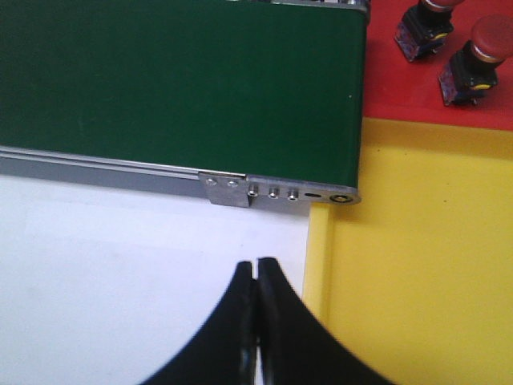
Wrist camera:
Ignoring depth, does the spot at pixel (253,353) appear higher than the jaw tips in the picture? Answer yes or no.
No
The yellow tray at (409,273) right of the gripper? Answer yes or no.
Yes
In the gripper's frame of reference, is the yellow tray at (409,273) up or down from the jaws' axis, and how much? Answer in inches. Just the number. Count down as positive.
4.1
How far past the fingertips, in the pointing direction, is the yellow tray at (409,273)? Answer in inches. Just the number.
6.7
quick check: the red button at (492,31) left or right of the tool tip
right
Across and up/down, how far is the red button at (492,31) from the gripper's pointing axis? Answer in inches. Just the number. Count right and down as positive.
[6.7, -2.9]
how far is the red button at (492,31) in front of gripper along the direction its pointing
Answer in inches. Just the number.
8.5
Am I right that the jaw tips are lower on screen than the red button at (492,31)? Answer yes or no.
Yes
